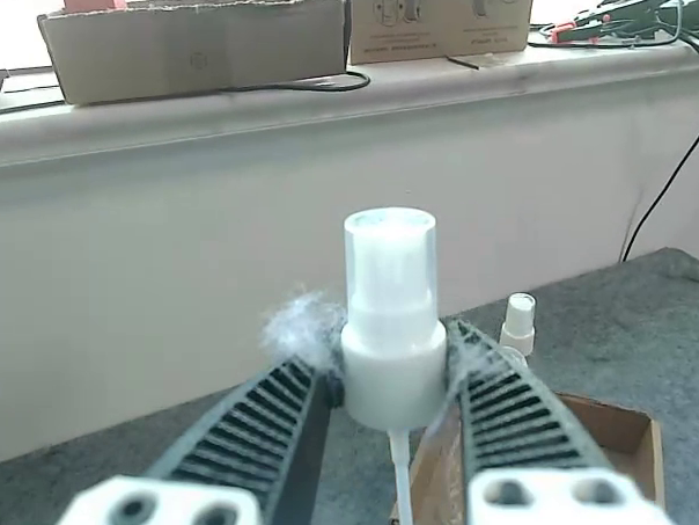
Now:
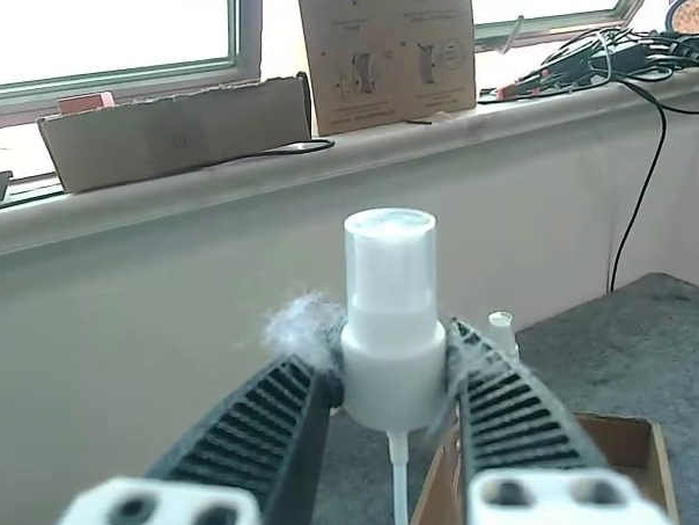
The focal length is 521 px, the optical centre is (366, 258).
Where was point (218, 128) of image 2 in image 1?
[243, 49]
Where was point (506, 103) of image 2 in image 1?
[559, 50]
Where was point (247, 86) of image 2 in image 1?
[280, 2]
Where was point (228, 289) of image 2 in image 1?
[236, 223]
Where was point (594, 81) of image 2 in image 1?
[658, 37]
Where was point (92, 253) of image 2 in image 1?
[93, 172]
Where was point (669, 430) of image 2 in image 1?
[663, 420]
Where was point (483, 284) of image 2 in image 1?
[498, 243]
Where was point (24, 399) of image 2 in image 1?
[16, 314]
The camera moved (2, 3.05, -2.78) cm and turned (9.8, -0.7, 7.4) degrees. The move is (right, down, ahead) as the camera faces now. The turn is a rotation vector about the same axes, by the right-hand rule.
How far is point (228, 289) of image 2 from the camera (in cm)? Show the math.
Same point in image 1: (236, 223)
Lens distortion: small
Corrected for the turn = (236, 223) rotated by (-9.8, 0.7, -7.4) degrees = (244, 329)
Shift in y = 329 - 289 = 40 px
Pixels from centre = 329 - 258 = 71 px
Depth = (focal length · move down - pixels from centre · move ahead) / shift = (521 · 3.05 - 71 · (-2.78)) / 40 = (1589.05 - (-197.38)) / 40 = 1786.43 / 40 = 44.7 cm
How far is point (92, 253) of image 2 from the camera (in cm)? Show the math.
Same point in image 1: (93, 172)
Lens distortion: small
Corrected for the turn = (93, 172) rotated by (-9.8, 0.7, -7.4) degrees = (100, 297)
Shift in y = 297 - 253 = 44 px
Pixels from centre = 297 - 258 = 39 px
Depth = (focal length · move down - pixels from centre · move ahead) / shift = (521 · 3.05 - 39 · (-2.78)) / 44 = (1589.05 - (-108.42)) / 44 = 1697.47 / 44 = 38.6 cm
